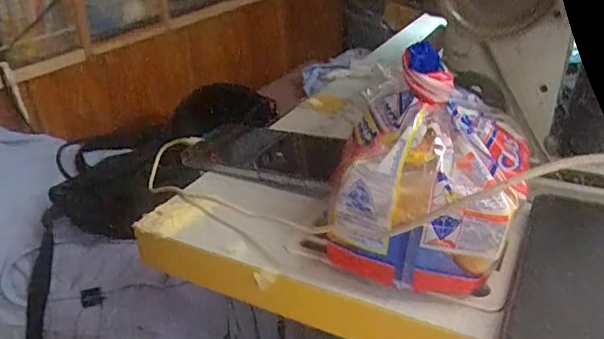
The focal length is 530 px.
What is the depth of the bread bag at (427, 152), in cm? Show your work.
Edge pixels: (436, 49), (337, 267)
Physical size ≈ 15.3 cm
Size in pixels = √((436 − 337)² + (267 − 49)²) = 239 px
Depth = focal length × physical size ÷ size in pixels = 530 × 15.3 ÷ 239 = 33.9 cm
